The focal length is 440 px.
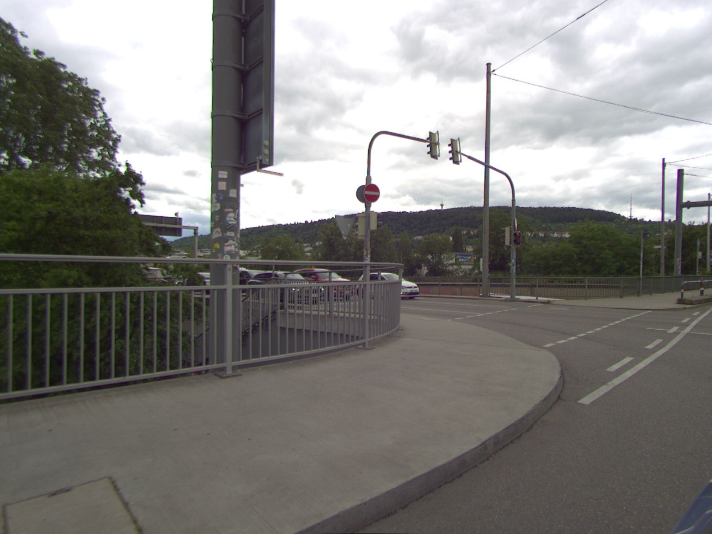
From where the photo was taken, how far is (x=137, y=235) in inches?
558

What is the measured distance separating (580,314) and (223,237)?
45.6 feet

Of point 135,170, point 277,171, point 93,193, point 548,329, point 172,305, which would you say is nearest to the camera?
point 172,305

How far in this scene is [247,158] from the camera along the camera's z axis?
5.65 meters

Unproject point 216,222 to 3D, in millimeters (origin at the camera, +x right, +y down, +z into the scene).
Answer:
(-1703, -521, 5456)

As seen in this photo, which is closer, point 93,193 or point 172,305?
point 172,305

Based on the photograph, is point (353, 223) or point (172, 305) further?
point (353, 223)

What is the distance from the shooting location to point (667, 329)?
35.9ft

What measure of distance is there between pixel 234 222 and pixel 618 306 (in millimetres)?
17204

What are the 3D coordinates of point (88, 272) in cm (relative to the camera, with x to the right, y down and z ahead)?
(-835, 16, 1407)

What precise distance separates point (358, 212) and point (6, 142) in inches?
1296

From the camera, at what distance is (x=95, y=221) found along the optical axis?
12.2 m

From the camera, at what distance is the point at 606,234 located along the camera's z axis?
6086 cm

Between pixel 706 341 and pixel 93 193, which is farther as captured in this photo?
pixel 93 193

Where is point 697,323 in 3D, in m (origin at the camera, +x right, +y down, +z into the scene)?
(9.69, 1.55, 12.25)

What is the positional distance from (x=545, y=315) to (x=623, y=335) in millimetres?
3926

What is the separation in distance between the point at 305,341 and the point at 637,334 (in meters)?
9.23

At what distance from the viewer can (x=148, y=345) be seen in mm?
12374

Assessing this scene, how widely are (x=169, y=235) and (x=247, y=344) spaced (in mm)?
35078

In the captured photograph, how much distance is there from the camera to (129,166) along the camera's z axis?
44.1ft

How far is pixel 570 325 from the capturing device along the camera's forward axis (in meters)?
11.7

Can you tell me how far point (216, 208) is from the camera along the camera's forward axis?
5484 mm

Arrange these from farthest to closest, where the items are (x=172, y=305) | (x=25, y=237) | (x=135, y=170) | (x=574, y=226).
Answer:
1. (x=574, y=226)
2. (x=135, y=170)
3. (x=25, y=237)
4. (x=172, y=305)
